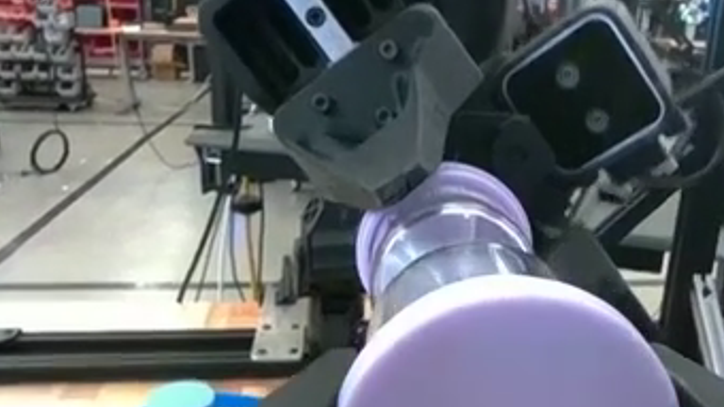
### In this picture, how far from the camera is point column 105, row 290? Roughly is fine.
I'd estimate 287 centimetres.

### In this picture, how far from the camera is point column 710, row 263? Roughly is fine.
Its depth is about 66 centimetres.

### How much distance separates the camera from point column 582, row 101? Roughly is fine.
Point column 582, row 101 sits about 23 centimetres away.

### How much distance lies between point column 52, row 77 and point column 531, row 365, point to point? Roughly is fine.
Looks like 566 centimetres.

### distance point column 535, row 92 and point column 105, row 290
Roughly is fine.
Around 287 centimetres.

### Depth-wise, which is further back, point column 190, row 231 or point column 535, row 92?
Point column 190, row 231 is deeper.

